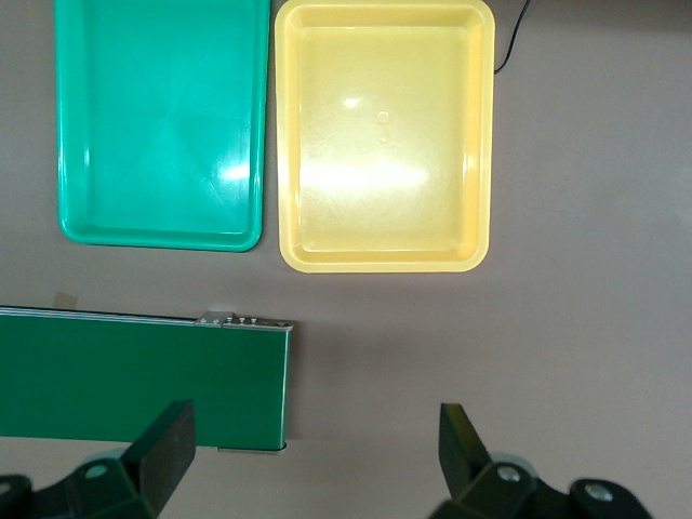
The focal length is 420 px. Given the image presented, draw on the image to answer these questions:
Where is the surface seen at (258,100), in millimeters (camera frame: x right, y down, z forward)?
(-111, -200, 518)

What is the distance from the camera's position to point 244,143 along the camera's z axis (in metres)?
0.537

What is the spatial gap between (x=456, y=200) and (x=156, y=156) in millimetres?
395

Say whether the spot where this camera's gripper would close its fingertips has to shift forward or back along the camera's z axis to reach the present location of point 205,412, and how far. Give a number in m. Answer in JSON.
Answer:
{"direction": "forward", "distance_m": 0.338}

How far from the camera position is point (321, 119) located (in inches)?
21.12

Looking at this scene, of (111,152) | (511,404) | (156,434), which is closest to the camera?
(156,434)

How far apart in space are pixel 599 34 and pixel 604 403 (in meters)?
0.499

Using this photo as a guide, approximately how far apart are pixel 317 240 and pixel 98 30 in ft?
1.244

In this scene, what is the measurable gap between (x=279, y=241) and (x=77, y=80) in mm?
320

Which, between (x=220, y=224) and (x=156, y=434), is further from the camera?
(x=220, y=224)

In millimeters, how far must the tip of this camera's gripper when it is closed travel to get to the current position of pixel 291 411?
442

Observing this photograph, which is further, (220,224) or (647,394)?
(647,394)

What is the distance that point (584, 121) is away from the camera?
54.5 centimetres

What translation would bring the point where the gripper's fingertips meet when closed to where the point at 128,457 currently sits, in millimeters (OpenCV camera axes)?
(-50, -6, -50)

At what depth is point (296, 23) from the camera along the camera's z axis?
0.511 m

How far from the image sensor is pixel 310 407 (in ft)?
1.889

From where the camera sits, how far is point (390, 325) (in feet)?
1.859

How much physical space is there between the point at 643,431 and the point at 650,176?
0.359m

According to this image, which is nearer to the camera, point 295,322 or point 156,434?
point 156,434

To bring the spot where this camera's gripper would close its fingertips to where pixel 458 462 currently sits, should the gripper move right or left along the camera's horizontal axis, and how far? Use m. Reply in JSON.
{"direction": "right", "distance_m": 0.043}

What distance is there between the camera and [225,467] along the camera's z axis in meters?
0.582

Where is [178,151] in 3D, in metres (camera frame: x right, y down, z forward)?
(-0.219, -0.141, 0.537)

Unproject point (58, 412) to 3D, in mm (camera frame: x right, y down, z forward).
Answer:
(-347, 181, 496)

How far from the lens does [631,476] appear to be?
1.958ft

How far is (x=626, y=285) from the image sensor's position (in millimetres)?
569

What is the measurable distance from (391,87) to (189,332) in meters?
0.393

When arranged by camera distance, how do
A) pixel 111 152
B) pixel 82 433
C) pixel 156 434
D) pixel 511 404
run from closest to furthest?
pixel 156 434, pixel 82 433, pixel 111 152, pixel 511 404
